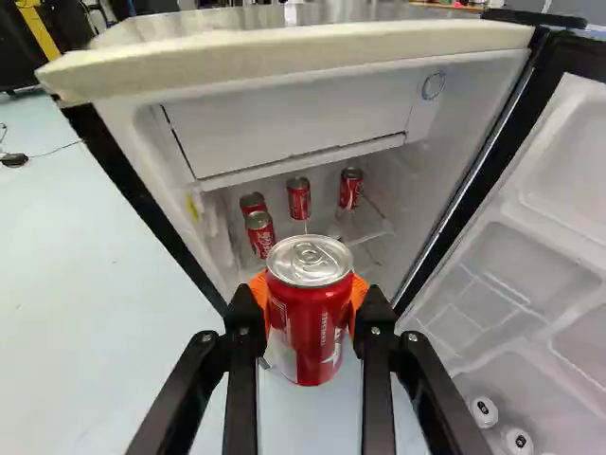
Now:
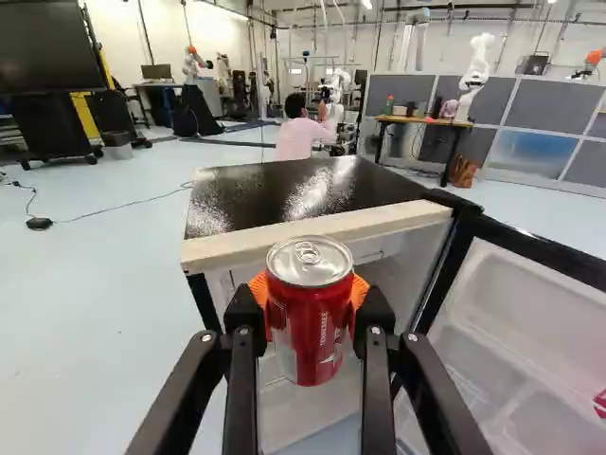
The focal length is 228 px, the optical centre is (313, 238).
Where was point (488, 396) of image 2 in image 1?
[535, 306]
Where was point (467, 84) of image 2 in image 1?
out of view
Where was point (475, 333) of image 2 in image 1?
[537, 226]
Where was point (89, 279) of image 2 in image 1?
[75, 213]
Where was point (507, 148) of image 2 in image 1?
hidden
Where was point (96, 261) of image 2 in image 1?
[79, 194]
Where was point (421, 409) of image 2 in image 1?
on the gripper
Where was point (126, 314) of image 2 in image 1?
[118, 245]
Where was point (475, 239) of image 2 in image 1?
[566, 77]
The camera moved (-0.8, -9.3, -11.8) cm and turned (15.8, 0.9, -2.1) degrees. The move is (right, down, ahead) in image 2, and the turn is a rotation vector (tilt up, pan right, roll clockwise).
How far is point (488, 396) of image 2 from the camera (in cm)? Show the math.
Same point in image 1: (535, 306)
Lens distortion: small
Corrected for the turn = (535, 306) rotated by (-15.8, -0.9, 2.1) degrees = (554, 391)
Parallax in x = 554 - 488 = 66 px
Pixels from centre = 554 - 313 = 241 px
Depth = (focal length * move right - pixels from centre * move ahead) / parallax = (228 * (-0.8) - 241 * (-11.8)) / 66 = (-182.4 - (-2843.8)) / 66 = 2661.4 / 66 = 40.3 cm
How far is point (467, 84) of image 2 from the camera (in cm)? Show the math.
Same point in image 1: out of view, so can't triangulate
Estimated depth: about 219.3 cm
